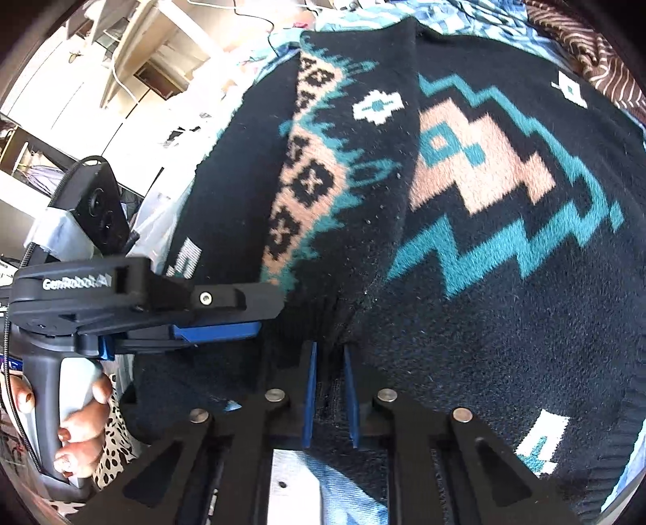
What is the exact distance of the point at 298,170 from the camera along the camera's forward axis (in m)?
0.175

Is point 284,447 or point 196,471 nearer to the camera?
point 196,471

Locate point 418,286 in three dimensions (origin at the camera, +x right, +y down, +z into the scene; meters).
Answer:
(0.053, 0.006, 0.131)

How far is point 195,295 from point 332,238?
3.40 inches

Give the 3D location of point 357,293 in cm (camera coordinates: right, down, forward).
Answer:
(1.8, 1.0, 13.4)

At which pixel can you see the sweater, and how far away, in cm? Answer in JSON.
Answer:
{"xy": [485, 283], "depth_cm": 11.6}

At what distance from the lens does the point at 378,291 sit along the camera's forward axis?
5.39 inches

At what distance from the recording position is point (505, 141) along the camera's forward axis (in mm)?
124

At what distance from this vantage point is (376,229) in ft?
0.464

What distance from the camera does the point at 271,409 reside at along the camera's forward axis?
0.073 meters

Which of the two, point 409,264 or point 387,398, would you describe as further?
point 409,264

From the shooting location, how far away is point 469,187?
0.432ft

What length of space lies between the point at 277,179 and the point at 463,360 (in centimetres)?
17.5

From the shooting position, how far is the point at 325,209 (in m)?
0.158

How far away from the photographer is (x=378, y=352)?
0.128m

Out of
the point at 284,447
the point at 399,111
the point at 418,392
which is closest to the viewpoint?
the point at 284,447

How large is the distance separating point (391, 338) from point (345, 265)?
0.048 metres

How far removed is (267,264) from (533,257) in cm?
16.8
